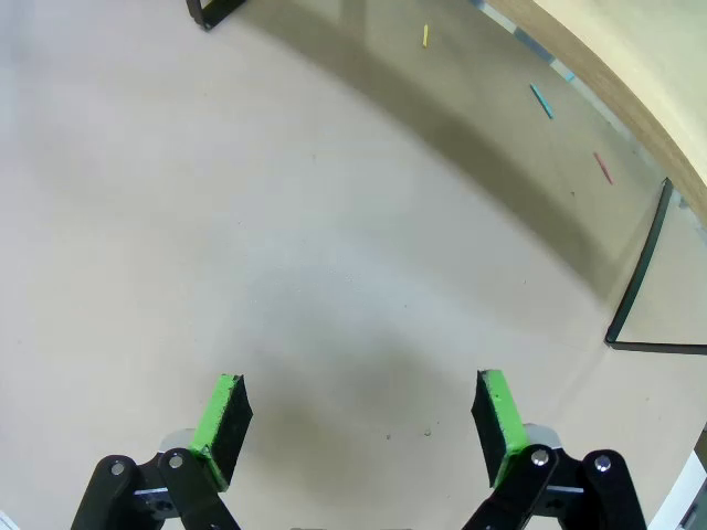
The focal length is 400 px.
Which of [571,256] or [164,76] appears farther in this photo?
[571,256]

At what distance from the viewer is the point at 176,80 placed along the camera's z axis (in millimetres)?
247

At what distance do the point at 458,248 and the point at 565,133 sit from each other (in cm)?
14.4

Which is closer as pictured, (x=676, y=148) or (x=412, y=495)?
(x=676, y=148)

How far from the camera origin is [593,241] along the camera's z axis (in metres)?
0.276

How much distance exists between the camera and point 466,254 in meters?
0.261

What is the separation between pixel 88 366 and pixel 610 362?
388 mm

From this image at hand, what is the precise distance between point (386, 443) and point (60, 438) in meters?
0.234

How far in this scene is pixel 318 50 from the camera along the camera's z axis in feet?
0.859

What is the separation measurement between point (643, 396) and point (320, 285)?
293mm

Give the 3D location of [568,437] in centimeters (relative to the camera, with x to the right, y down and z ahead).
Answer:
(16.6, 12.8, 25.9)

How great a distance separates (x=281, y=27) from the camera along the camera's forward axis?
260mm

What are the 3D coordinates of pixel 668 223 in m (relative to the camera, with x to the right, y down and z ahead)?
(0.297, -0.046, 0.290)

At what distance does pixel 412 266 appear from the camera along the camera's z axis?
255 millimetres

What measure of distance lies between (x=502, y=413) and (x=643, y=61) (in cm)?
13.7

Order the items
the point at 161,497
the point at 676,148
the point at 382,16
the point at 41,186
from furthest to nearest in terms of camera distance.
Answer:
the point at 382,16 → the point at 41,186 → the point at 676,148 → the point at 161,497

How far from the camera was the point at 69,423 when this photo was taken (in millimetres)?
216

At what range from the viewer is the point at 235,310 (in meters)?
0.239

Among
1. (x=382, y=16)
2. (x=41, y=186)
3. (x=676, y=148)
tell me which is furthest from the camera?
(x=382, y=16)

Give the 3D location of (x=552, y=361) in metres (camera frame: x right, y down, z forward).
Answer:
(0.146, 0.066, 0.263)

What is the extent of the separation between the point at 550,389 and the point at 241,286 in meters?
0.229

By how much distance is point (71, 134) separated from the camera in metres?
0.233

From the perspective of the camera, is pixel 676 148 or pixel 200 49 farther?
pixel 200 49
